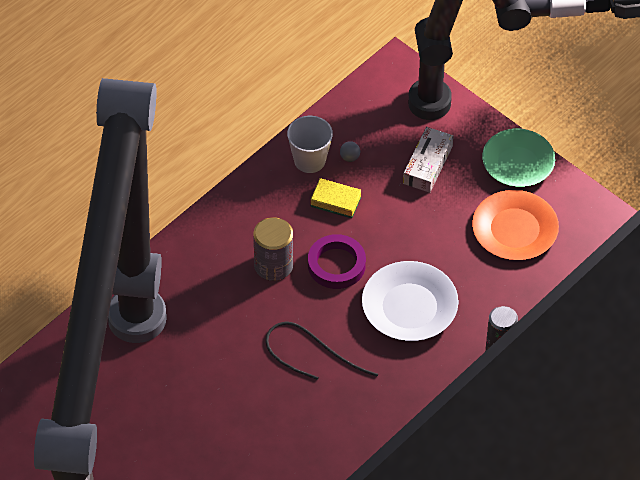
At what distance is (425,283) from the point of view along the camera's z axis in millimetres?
5187

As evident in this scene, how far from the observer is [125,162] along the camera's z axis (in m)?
4.643

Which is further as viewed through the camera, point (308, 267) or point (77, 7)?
point (77, 7)

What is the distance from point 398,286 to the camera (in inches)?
204.17

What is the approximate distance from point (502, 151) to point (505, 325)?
512 millimetres

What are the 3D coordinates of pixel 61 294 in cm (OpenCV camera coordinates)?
(-57.0, 12.0, 606.8)

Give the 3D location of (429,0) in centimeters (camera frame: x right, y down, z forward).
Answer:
(26.1, -57.2, 656.9)

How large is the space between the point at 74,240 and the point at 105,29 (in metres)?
0.615

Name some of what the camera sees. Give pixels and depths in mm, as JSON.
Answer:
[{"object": "cup", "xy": [310, 142], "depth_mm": 5364}]

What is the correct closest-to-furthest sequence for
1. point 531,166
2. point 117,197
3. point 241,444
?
point 117,197, point 241,444, point 531,166

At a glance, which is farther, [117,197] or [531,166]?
[531,166]

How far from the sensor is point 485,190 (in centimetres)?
532.3

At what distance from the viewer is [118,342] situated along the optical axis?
16.773 feet

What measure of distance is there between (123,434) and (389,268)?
604 millimetres

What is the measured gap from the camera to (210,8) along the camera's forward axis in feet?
21.488

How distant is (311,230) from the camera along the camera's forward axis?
17.273ft

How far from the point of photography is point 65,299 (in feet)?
19.882

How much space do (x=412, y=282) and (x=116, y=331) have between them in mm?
566
